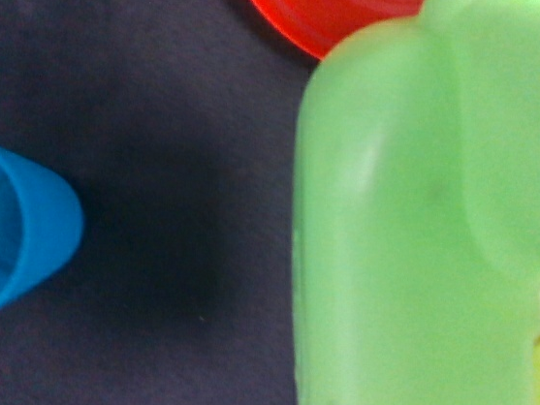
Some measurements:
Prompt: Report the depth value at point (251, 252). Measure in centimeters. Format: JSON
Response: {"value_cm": 30}

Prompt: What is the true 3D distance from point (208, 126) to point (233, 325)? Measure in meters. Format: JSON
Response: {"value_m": 0.10}

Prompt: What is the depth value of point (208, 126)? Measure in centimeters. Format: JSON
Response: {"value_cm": 30}

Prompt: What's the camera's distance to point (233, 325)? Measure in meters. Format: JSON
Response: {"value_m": 0.30}

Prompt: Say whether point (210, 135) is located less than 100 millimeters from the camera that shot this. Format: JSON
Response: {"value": false}

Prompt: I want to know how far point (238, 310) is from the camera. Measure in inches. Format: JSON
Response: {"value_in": 12}

